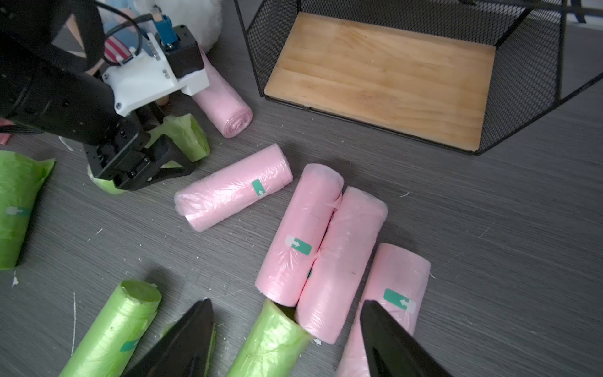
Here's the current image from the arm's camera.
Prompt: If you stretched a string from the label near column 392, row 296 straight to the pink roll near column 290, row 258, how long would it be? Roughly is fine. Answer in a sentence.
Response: Measured point to point, the label near column 392, row 296 and the pink roll near column 290, row 258 are 10 centimeters apart.

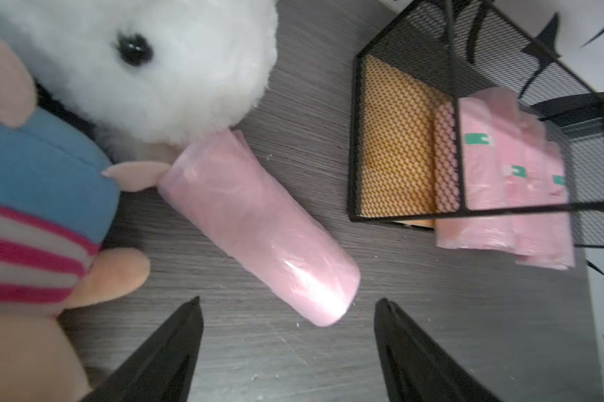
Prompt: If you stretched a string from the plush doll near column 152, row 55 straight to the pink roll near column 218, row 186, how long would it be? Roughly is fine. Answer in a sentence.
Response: Measured point to point, the plush doll near column 152, row 55 and the pink roll near column 218, row 186 are 6 centimeters apart.

